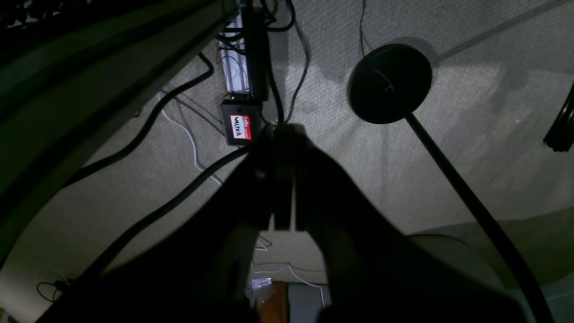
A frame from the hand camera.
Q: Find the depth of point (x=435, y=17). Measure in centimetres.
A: 46.6 centimetres
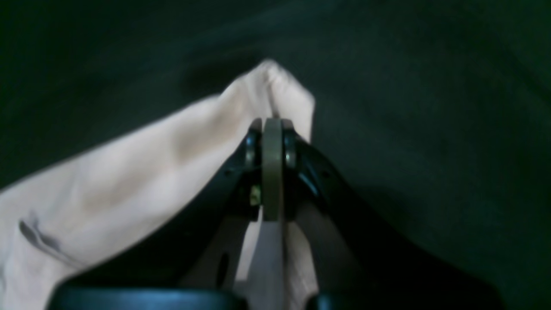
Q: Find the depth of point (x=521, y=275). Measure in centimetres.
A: 12.3 centimetres
